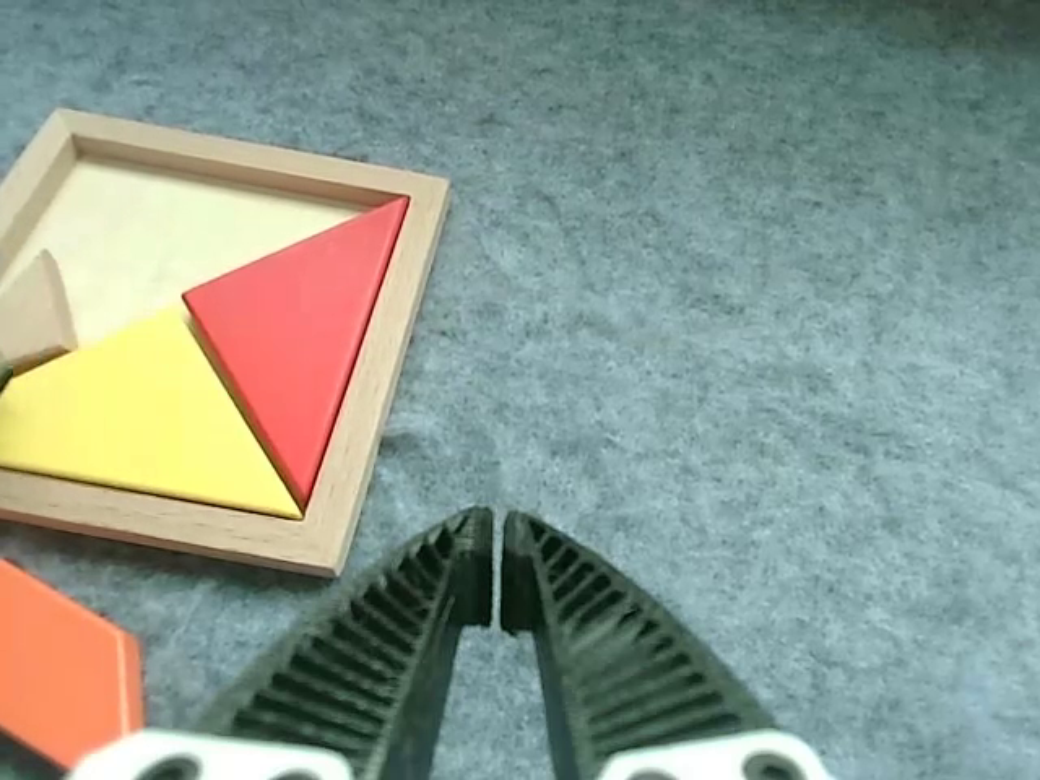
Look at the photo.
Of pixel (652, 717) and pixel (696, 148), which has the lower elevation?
pixel (696, 148)

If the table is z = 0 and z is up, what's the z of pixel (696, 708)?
8.4 centimeters

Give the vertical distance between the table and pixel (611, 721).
8.4 centimeters

